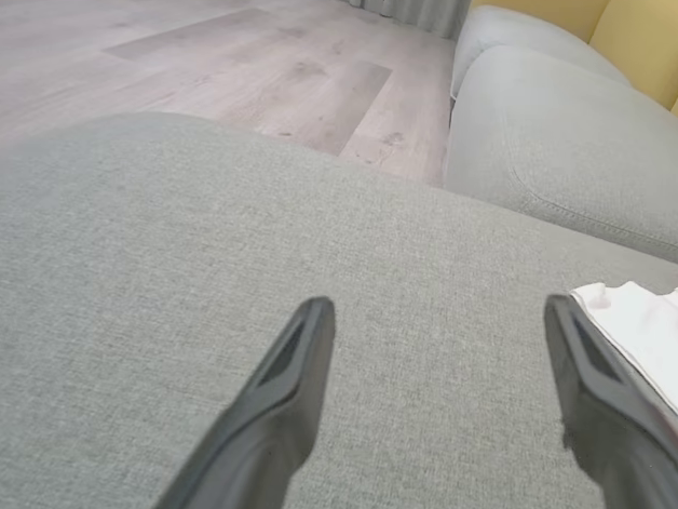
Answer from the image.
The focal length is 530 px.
depth at point (32, 471) (centimeters): 17.4
farther of point (92, 27) and point (393, 456): point (92, 27)
depth reading for point (517, 44) (centimeters): 152.1
point (525, 380) or point (498, 110) farther away: point (498, 110)
estimated depth of point (136, 99) (centimeters): 137.2
